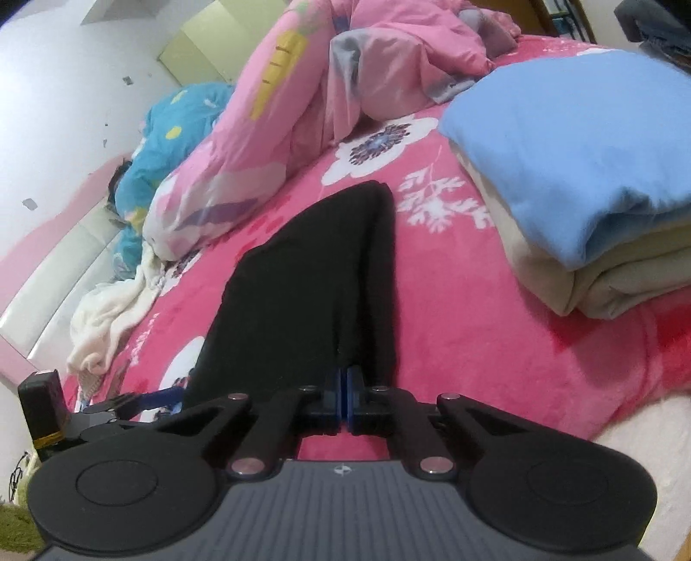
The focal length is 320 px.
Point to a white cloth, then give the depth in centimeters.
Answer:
[108,319], 65.3 centimeters

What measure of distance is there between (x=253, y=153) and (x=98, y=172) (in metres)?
1.34

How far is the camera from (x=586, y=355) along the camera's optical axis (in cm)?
12.3

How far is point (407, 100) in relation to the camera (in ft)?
1.79

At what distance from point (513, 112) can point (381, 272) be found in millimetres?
153

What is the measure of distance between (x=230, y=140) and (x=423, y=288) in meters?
0.53

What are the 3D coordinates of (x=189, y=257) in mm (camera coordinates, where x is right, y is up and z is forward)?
(-427, 110, 827)

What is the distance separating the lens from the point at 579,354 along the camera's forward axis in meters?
0.13

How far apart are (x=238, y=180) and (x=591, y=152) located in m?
0.63

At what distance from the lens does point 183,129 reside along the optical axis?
33.14 inches

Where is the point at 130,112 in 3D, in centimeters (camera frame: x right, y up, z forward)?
(-137.4, 119.2, 150.1)

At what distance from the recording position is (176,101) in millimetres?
927

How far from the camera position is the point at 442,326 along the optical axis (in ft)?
0.64

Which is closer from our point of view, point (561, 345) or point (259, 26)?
point (561, 345)

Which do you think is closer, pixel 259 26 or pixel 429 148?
pixel 429 148

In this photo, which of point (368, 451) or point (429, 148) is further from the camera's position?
point (429, 148)

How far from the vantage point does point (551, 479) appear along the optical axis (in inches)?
1.86

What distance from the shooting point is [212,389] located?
26.5 cm
